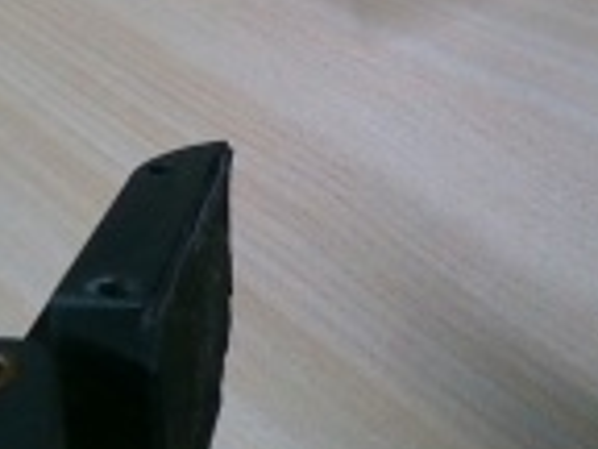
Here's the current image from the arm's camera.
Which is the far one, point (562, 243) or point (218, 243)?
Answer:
point (562, 243)
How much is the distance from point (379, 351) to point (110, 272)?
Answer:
8.3cm
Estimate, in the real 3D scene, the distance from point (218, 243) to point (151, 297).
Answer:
2.3cm
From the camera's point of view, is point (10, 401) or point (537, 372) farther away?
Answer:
point (537, 372)
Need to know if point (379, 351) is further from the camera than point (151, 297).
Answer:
yes
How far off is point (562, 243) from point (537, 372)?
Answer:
2.2cm
